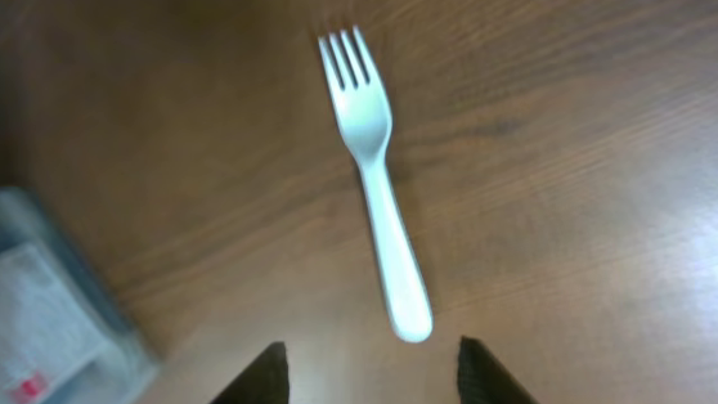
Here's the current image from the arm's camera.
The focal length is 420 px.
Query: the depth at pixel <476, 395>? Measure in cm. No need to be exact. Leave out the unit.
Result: 8
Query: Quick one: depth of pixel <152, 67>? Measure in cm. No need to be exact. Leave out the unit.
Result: 23
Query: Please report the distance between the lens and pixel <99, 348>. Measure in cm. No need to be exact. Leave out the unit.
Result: 27
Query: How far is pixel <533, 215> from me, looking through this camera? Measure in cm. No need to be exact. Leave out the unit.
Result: 20
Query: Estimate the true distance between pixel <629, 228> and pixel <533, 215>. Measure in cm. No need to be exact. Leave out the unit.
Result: 4
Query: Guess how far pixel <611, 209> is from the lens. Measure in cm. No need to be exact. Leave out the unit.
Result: 19
